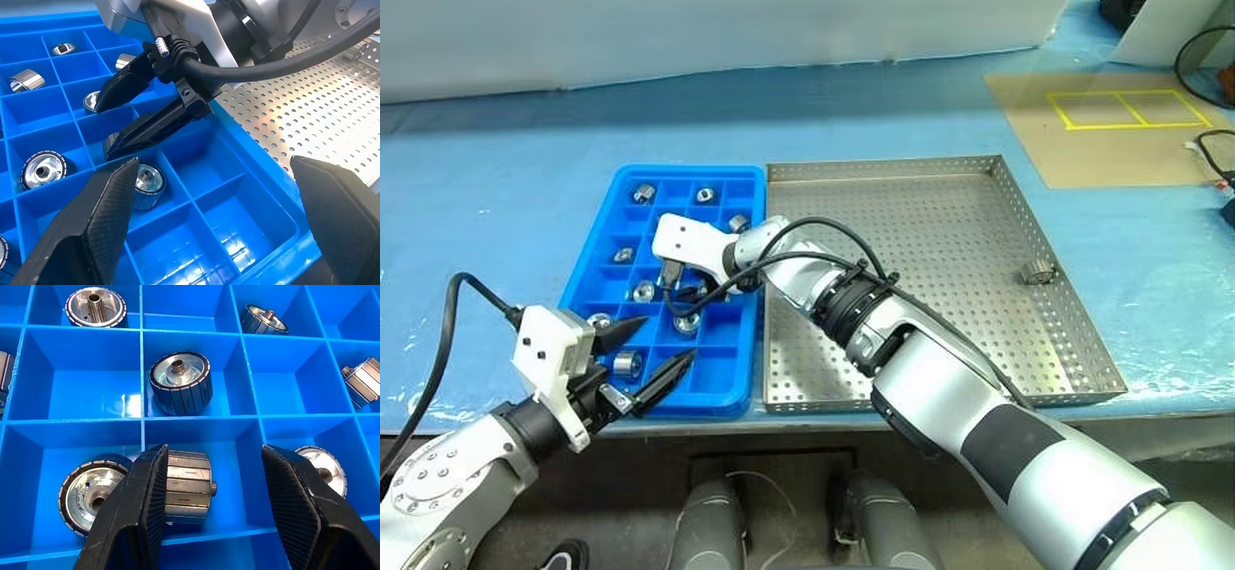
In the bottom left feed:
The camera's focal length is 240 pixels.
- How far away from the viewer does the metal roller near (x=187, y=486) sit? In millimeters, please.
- 101 mm
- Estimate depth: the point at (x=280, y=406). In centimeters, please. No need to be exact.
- 16 cm
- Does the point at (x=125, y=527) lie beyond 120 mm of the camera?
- no
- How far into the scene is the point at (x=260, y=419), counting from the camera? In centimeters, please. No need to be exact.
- 11 cm
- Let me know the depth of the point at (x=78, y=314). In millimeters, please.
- 134 mm
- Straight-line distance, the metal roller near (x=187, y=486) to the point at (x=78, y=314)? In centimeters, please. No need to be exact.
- 12 cm
